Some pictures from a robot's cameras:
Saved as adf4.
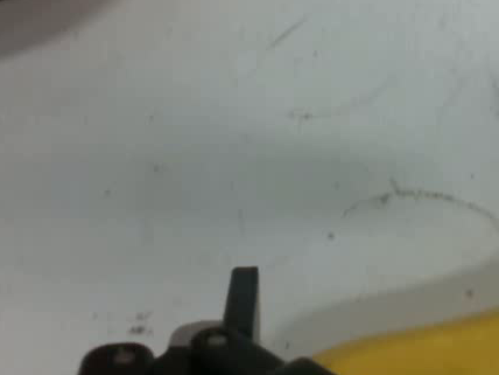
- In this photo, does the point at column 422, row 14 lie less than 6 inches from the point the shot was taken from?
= No
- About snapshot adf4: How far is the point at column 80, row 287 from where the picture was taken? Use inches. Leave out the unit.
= 12
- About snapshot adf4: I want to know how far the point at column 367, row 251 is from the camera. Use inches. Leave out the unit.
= 11
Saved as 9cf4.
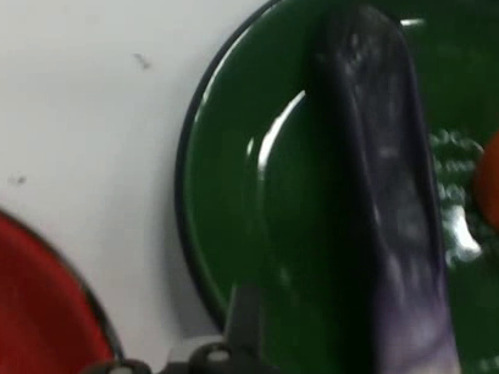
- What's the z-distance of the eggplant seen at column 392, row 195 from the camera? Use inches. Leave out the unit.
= 11
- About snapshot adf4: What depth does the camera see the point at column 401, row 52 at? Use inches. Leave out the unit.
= 12
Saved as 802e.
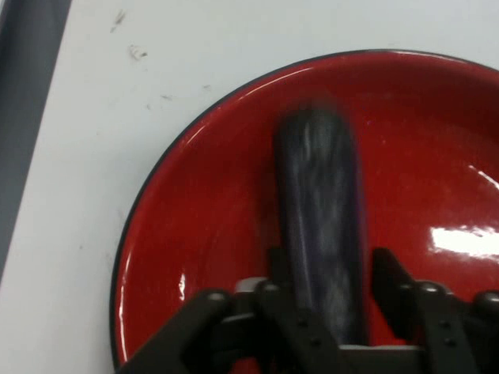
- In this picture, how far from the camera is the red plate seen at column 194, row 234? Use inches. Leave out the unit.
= 10
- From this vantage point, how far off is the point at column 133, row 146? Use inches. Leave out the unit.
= 11
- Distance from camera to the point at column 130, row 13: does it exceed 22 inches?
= No
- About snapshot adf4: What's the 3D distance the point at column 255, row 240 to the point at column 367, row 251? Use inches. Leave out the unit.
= 2
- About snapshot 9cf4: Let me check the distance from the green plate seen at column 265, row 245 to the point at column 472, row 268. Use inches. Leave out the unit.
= 3
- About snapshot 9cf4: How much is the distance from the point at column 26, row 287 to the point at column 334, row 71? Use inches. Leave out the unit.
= 6
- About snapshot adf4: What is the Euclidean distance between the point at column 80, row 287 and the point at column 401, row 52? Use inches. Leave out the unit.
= 7
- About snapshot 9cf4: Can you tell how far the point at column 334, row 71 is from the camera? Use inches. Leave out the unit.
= 12
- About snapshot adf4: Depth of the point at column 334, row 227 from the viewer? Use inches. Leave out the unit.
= 12
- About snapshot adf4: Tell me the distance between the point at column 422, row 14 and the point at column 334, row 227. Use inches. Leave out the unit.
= 4
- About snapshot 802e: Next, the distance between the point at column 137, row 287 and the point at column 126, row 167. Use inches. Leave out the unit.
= 3
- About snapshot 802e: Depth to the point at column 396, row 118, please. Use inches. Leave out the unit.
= 10
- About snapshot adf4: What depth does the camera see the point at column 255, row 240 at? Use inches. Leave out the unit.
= 12
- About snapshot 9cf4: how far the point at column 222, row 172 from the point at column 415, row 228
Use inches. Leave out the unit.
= 3
